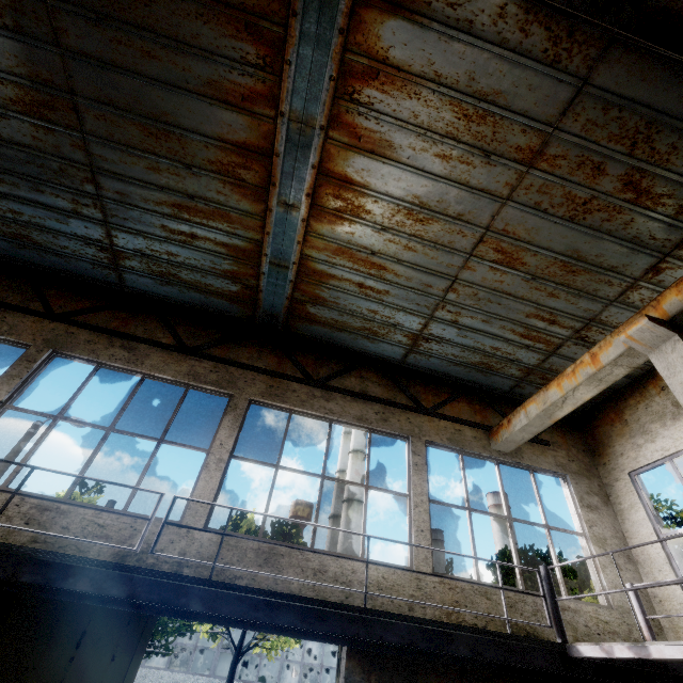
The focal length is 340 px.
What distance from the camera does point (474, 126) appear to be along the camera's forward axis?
5125mm

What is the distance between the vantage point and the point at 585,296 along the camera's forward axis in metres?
6.93

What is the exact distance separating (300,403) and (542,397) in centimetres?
511

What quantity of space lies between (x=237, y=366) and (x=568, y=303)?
7.26 meters

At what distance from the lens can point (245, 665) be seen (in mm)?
28391

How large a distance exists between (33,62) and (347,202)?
5.14 m

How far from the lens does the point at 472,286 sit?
7.13 meters

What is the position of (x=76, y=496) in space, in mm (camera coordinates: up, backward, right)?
(-8426, -18531, -14391)

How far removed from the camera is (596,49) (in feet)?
14.3

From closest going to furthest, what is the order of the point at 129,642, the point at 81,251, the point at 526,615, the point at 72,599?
the point at 72,599
the point at 129,642
the point at 526,615
the point at 81,251

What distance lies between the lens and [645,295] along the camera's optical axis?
22.1 feet

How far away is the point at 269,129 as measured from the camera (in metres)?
5.51

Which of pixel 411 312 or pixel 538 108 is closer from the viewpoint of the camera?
pixel 538 108

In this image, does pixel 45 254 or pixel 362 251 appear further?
pixel 45 254

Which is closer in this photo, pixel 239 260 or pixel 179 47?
pixel 179 47

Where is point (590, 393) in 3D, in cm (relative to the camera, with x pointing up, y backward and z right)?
(-97, -637, 465)

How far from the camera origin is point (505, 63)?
457 centimetres

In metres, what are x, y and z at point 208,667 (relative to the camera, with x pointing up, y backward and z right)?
(-20.35, -21.31, -8.29)

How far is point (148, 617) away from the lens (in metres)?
5.01

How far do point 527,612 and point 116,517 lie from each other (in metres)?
7.24

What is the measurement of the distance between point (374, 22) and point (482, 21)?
138cm

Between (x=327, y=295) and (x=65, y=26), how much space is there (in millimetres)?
5747

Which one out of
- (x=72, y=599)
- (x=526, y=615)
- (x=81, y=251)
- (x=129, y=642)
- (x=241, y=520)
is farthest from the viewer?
(x=241, y=520)
